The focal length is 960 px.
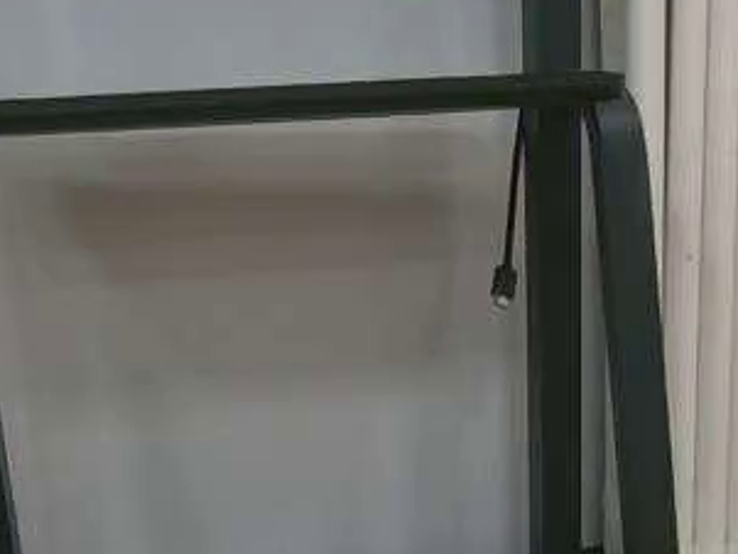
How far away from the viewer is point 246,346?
96.6 centimetres

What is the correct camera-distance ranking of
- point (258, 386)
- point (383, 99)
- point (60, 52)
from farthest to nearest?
point (258, 386)
point (60, 52)
point (383, 99)

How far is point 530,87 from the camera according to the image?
2.217 feet

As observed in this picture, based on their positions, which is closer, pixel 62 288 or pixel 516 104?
pixel 516 104

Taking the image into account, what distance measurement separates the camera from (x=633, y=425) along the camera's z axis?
29.21 inches

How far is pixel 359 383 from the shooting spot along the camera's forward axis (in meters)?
1.003

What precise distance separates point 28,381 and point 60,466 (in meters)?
0.092

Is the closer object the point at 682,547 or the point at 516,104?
the point at 516,104

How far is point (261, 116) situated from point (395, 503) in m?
0.536

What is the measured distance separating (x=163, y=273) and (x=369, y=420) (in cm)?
26.4

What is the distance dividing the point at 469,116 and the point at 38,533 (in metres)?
0.600

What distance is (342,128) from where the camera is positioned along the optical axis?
95.4cm

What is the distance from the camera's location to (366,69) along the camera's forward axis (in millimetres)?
957

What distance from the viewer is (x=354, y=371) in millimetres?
1000

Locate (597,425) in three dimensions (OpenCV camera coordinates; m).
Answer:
(0.231, 0.151, 0.960)

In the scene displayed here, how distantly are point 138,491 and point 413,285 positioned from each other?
351mm

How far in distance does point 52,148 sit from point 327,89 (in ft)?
1.183

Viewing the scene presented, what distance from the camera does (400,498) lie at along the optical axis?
103.5 centimetres

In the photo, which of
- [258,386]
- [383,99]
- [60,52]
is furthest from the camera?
[258,386]

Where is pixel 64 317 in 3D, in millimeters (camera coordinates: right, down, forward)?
(-289, 40, 916)

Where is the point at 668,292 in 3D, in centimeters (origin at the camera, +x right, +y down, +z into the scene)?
(28.5, 1.7, 91.5)

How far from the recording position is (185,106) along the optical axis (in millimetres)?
616

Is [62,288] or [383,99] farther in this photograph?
[62,288]
